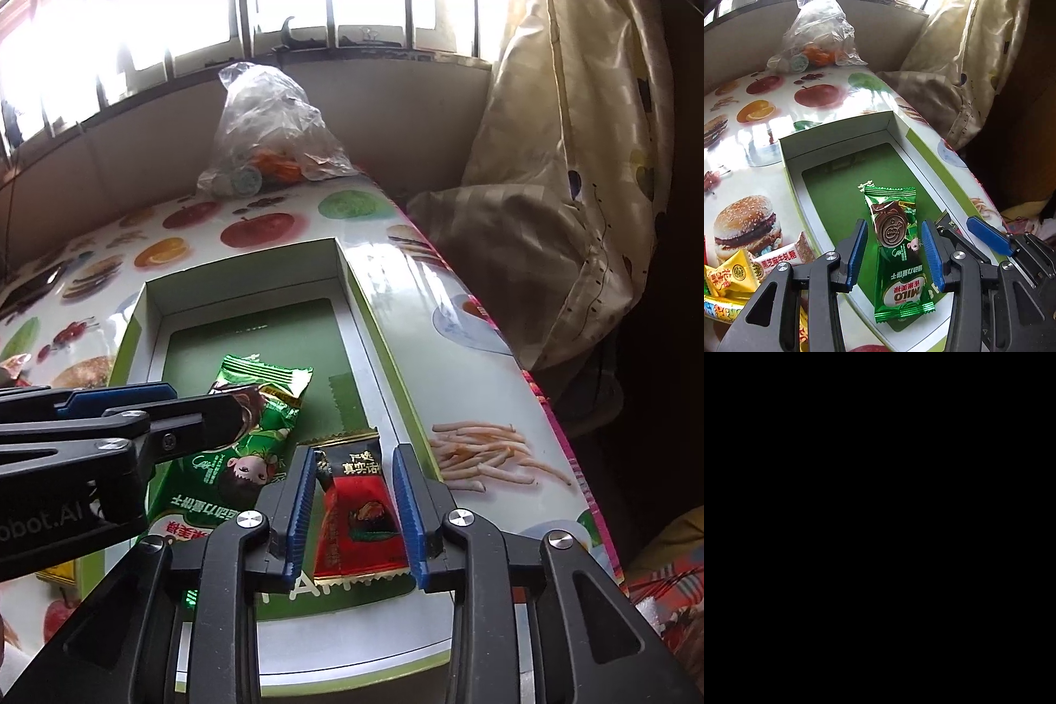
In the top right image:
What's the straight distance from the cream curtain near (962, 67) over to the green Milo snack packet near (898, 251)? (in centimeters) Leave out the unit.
52.6
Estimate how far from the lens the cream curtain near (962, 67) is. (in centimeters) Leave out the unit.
38.5
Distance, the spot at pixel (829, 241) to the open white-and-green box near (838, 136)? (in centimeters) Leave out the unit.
11.8
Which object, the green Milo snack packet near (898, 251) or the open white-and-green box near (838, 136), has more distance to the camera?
open white-and-green box
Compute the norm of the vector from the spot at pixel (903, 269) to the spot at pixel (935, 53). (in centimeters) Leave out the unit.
66.4
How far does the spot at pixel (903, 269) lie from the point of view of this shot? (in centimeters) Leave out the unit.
12.2
